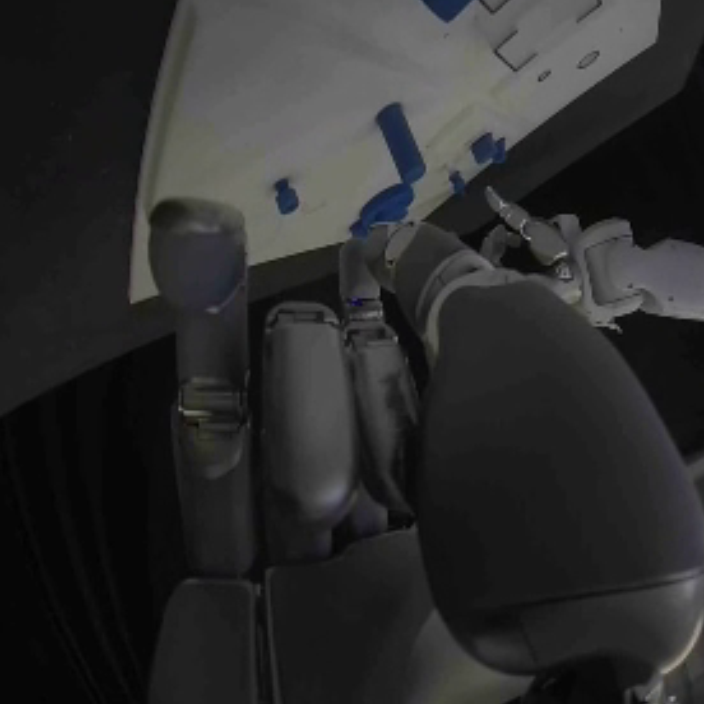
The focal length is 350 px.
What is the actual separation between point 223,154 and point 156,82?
0.142ft

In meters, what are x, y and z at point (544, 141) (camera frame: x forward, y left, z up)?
(0.385, -0.256, 0.236)

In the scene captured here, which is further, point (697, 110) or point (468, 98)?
point (697, 110)

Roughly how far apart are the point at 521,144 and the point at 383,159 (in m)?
0.24

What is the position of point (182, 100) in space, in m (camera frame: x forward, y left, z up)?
(0.114, 0.070, 0.074)

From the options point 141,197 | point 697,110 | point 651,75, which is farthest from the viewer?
point 697,110

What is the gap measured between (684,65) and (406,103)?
0.53 meters

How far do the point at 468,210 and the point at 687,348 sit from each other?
1.15m

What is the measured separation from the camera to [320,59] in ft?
0.42

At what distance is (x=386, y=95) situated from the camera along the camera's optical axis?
16.6 cm

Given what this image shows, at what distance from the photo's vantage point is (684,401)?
953mm

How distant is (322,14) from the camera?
11.4 centimetres

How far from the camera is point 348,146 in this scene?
0.20 metres

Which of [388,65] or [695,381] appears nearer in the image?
[388,65]

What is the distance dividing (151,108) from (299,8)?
0.07 metres

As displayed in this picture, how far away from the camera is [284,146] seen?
6.63 inches

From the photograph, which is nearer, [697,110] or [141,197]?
[141,197]

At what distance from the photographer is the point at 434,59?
0.17 m

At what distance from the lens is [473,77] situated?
196 mm

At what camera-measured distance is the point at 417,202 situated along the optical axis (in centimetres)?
40.3

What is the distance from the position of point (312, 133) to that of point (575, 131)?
45.6 centimetres

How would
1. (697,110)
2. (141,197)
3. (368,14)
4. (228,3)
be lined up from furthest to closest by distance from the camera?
(697,110)
(141,197)
(368,14)
(228,3)

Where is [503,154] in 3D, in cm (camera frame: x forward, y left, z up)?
(30.2, -14.9, 16.3)
